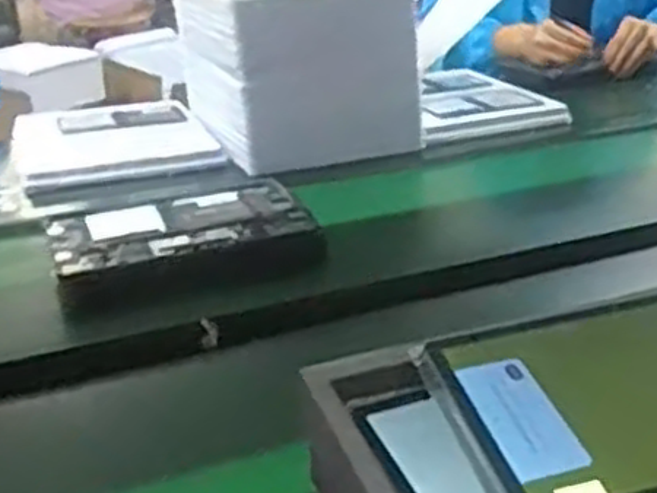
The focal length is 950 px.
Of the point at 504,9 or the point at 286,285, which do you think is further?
the point at 504,9

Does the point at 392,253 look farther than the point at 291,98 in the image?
No

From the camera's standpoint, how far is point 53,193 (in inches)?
46.39

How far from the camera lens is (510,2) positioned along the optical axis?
5.219 ft

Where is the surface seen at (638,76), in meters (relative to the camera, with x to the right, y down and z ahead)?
(0.513, -0.283, 1.525)

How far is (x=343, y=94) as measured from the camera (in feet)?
3.90

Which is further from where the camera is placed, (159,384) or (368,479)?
(159,384)

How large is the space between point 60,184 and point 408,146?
0.42 metres

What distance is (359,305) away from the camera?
90.9 cm

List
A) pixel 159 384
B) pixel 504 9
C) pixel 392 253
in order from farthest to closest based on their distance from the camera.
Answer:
pixel 504 9 → pixel 392 253 → pixel 159 384

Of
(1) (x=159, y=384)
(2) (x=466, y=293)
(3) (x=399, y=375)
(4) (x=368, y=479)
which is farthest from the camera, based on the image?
(2) (x=466, y=293)

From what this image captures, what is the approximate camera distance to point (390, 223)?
3.474 feet

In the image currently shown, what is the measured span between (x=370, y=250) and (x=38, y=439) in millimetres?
394

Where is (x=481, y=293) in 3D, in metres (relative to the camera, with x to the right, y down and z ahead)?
(0.153, 0.048, 0.949)

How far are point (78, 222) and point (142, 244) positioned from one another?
0.11 m

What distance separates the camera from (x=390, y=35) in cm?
116.6

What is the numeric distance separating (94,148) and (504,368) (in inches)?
38.24

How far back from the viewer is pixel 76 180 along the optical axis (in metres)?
1.19

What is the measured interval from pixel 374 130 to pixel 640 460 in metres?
0.74

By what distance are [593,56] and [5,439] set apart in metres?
1.16

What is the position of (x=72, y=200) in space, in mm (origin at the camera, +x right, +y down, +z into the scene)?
(-298, -55, 1183)

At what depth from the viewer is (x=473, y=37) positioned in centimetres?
159.8

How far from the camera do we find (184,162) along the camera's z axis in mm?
1238
